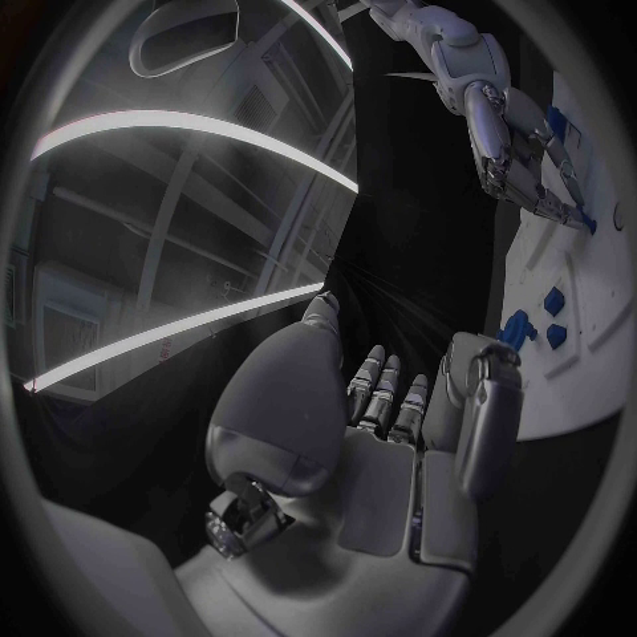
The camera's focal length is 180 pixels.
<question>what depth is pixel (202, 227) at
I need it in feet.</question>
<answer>5.7 ft</answer>
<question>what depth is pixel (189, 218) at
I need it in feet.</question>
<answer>5.2 ft</answer>
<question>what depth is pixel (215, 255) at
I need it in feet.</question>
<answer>6.6 ft</answer>
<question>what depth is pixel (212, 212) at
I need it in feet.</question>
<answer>5.8 ft</answer>
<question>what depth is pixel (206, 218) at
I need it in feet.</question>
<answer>5.7 ft</answer>
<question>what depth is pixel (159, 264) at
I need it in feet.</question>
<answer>4.9 ft</answer>
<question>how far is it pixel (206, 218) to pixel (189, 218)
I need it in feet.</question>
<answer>0.7 ft</answer>
